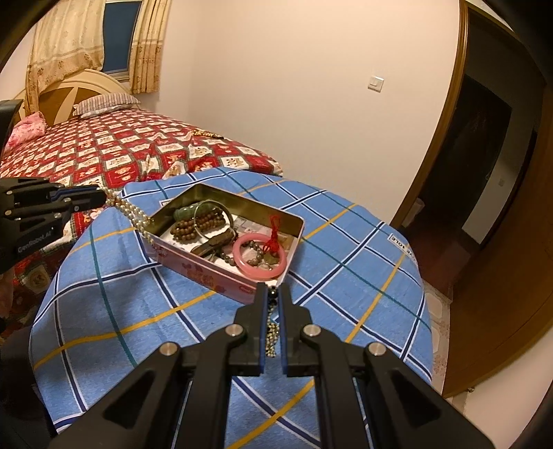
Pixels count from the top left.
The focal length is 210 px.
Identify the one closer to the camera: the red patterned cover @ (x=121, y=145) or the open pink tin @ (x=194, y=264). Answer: The open pink tin.
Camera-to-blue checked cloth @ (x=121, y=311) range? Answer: 18.6cm.
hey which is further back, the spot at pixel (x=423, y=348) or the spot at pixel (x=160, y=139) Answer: The spot at pixel (x=160, y=139).
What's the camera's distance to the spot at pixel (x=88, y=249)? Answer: 22.2cm.
